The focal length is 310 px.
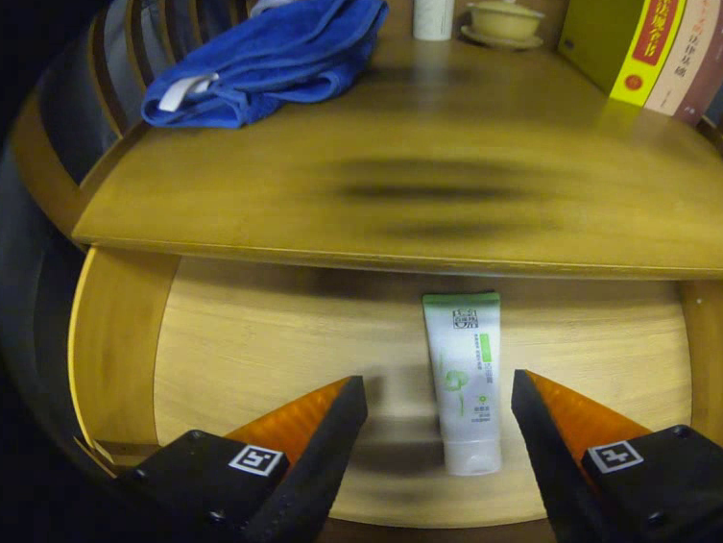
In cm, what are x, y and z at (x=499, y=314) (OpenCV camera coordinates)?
(9.8, 3.7, 20.8)

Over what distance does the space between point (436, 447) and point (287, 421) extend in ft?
0.438

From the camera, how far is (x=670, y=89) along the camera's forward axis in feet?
0.393

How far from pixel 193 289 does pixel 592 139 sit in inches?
13.77

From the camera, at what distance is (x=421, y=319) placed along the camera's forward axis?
228 millimetres

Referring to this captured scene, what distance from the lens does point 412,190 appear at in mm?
126

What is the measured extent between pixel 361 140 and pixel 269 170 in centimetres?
5.0

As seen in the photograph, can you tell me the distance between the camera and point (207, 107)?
0.551ft

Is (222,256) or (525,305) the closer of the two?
(222,256)

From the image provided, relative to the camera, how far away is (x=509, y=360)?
199 mm

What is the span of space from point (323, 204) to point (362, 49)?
15.3cm

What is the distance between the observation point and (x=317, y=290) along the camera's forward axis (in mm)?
254

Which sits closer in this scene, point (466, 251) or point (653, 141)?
point (466, 251)

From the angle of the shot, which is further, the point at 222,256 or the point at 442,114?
the point at 442,114

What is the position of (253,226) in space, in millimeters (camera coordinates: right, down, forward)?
(-48, -21, 130)

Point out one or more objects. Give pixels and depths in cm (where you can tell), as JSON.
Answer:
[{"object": "countertop", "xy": [433, 180], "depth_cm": 12.8}, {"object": "blue towel", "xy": [270, 61], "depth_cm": 14.5}, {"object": "lidded yellow bowl", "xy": [503, 20]}, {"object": "wooden drawer", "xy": [222, 353], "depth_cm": 24.1}]

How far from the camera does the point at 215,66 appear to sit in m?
0.151

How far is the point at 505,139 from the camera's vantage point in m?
0.138
